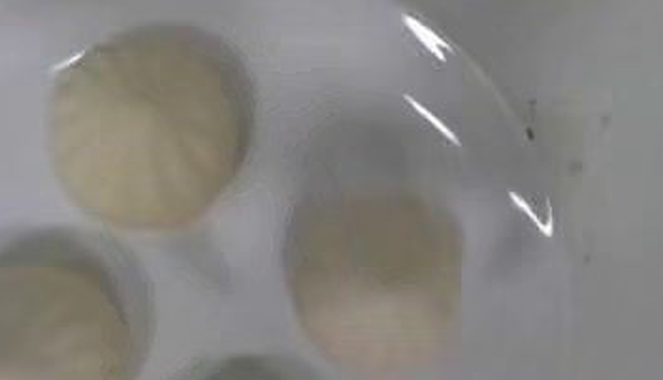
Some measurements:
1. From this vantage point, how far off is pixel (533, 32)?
328 mm
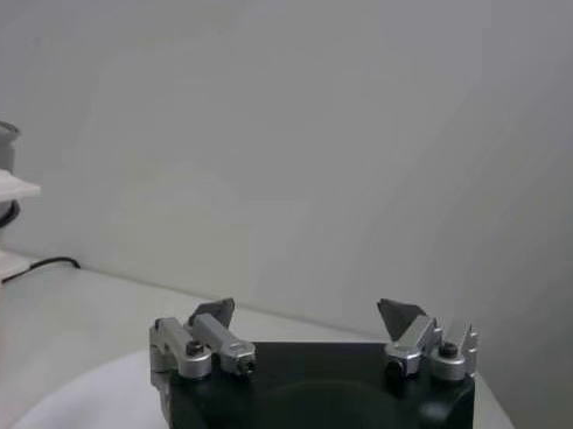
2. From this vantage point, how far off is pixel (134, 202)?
564 mm
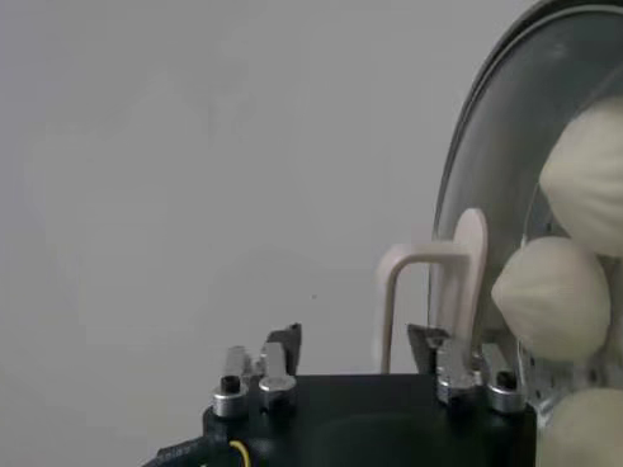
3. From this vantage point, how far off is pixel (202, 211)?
524 mm
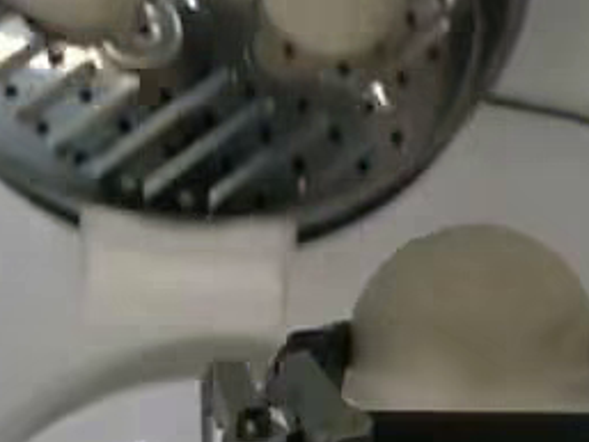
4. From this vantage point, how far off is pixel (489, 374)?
208 mm
